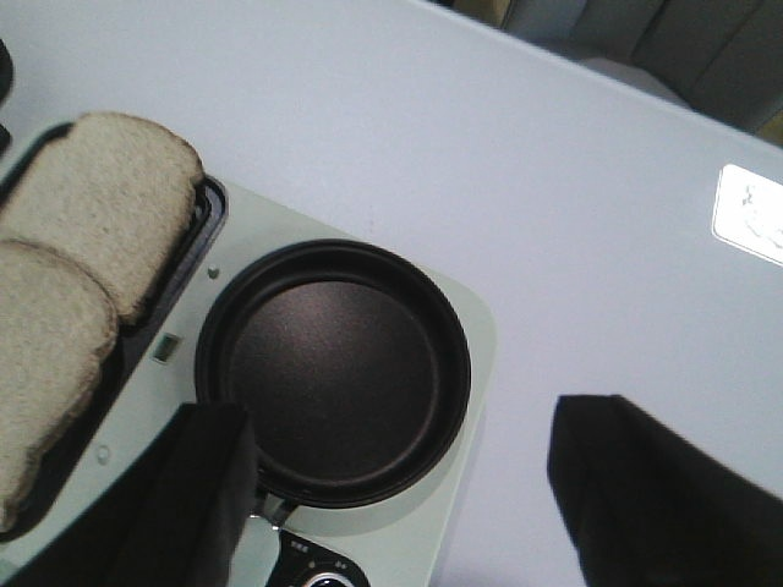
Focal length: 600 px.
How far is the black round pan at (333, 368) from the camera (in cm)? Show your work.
Physical size ~ 16.2 cm
Opposite edges: (256, 260), (418, 479)
Size in pixels = sqrt((418 - 256)**2 + (479 - 260)**2) = 272 px
Depth = focal length * physical size / size in pixels = 600 * 16.2 / 272 = 35.7 cm
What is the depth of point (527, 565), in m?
0.40
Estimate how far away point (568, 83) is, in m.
0.60
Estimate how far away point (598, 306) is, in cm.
49.9
